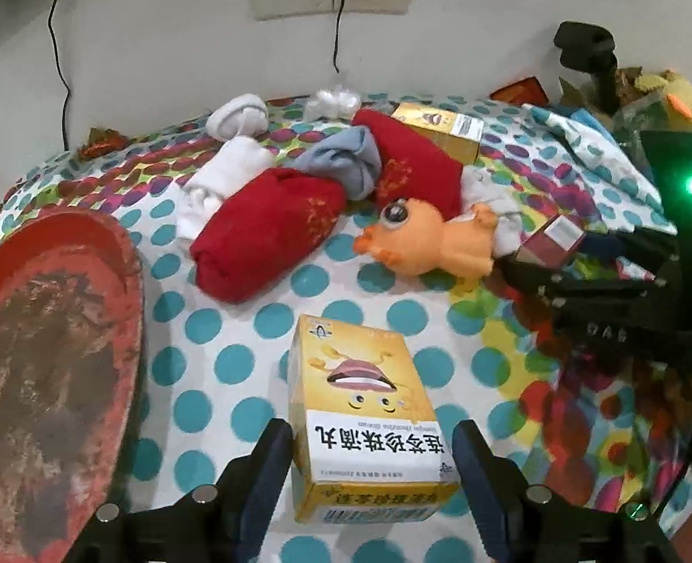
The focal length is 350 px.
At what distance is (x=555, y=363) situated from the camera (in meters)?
0.16

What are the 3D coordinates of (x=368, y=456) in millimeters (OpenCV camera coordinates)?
(6, 52, 94)

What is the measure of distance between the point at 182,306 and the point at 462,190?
0.20 m

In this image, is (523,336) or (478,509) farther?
(523,336)

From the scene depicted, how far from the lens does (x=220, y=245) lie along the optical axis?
170 mm

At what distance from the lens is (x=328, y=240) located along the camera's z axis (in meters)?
0.24

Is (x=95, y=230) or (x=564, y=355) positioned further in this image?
(x=95, y=230)

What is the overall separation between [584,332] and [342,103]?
30.1 centimetres

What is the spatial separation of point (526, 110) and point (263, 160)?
30.7 centimetres

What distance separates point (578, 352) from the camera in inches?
7.04

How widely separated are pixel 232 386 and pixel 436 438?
0.377 ft

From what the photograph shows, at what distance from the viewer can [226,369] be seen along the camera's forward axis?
17.9cm

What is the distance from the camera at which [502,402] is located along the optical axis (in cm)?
16.3

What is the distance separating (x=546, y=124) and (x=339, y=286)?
0.32 meters

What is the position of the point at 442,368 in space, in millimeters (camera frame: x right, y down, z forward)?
(52, 46, 178)

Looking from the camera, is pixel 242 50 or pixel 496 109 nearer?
pixel 242 50

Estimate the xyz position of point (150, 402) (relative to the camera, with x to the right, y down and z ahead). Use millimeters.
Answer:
(-113, 64, 167)

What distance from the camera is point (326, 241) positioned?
236mm

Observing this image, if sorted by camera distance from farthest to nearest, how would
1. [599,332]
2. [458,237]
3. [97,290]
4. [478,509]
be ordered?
[97,290] → [458,237] → [599,332] → [478,509]

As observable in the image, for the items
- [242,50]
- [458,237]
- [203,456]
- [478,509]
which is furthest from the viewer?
[242,50]

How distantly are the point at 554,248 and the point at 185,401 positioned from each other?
0.24 m

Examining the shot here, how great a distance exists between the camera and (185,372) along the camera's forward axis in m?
0.18

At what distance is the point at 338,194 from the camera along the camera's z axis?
0.732ft
